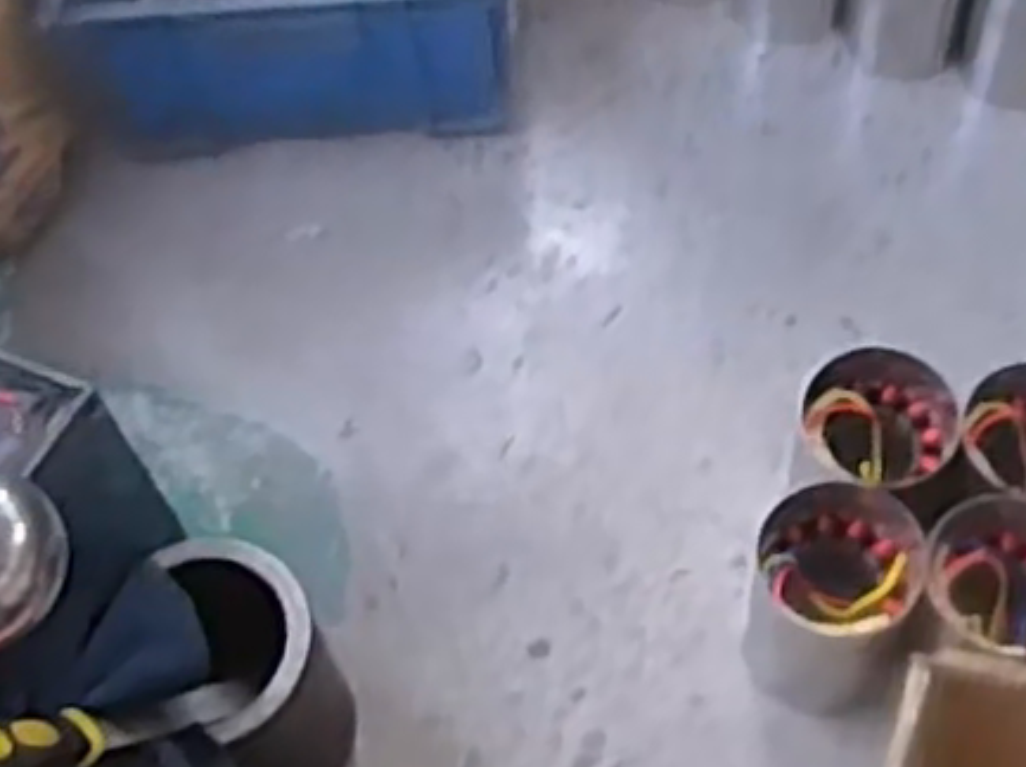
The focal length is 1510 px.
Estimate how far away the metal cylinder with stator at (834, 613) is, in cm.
88.8
